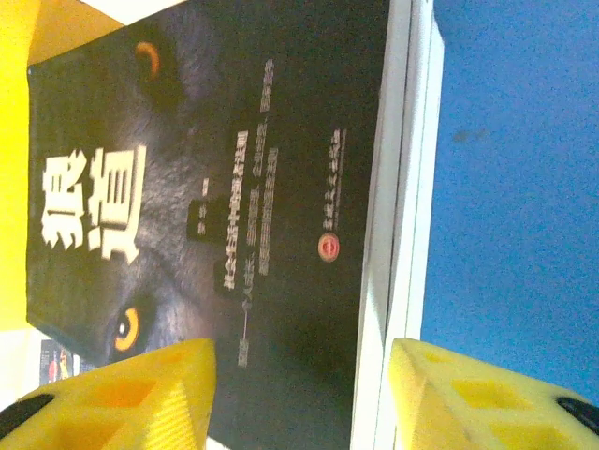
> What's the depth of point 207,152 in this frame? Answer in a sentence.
That's 0.122m.
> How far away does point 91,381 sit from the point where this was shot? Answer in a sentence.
It's 0.069m away.
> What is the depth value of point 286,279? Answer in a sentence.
Its depth is about 0.099m.
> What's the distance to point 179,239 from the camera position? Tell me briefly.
Depth: 0.128m.
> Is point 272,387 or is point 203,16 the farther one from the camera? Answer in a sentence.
Point 203,16, it's more distant.
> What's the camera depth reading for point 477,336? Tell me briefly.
0.109m.
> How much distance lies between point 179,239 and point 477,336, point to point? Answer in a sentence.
That's roughly 0.101m.
